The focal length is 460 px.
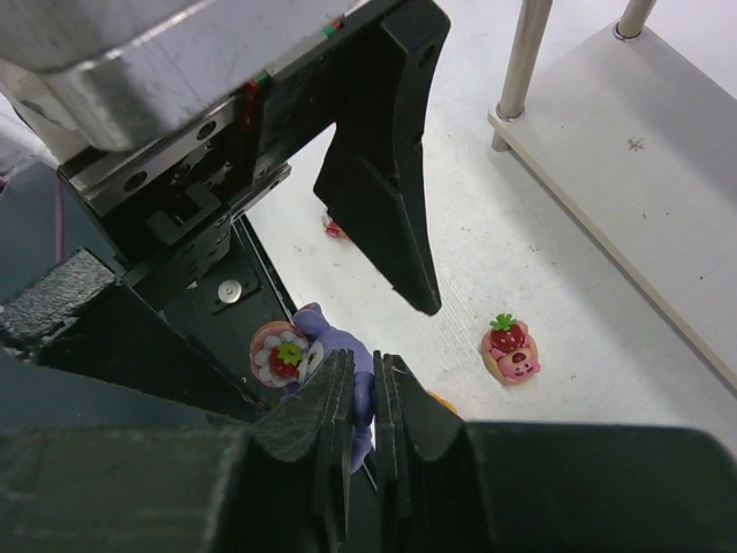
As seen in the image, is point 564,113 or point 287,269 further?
point 287,269

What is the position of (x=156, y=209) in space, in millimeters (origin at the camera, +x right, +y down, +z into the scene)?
(-62, -19, 133)

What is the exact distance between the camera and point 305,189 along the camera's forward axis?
571 mm

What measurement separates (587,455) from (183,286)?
0.530ft

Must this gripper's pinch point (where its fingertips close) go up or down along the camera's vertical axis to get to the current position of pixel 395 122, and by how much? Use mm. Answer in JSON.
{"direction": "up", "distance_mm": 64}

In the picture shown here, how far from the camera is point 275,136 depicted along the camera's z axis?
126 millimetres

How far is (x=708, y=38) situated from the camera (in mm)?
540

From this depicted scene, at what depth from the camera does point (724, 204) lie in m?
0.424

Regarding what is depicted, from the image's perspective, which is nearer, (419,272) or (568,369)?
(419,272)

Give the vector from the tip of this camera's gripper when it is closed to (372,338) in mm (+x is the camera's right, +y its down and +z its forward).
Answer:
(10, 52, 358)

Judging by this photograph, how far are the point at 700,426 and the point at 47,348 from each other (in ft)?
1.758

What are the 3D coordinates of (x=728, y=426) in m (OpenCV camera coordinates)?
(0.348, 0.146, 0.430)

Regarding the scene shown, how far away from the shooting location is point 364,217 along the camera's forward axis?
17.8cm

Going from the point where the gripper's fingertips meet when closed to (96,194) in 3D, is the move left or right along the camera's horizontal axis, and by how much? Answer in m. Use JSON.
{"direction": "left", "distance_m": 0.056}

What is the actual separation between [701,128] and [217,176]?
0.501 m

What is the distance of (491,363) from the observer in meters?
0.466

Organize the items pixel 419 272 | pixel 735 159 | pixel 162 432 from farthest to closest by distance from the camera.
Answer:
1. pixel 735 159
2. pixel 419 272
3. pixel 162 432

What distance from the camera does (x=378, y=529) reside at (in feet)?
1.487

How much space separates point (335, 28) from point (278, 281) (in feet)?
1.486

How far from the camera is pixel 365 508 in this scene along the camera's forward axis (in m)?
0.461

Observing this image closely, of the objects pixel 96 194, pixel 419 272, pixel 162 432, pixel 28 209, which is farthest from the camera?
pixel 28 209

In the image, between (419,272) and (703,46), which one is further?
(703,46)

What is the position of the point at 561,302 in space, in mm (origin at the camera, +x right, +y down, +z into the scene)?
(210, 30, 486)

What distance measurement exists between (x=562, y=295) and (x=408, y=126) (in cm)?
40.5

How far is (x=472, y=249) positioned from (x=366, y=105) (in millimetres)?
399

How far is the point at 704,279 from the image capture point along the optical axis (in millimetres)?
409

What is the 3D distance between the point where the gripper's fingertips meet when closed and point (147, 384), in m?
0.064
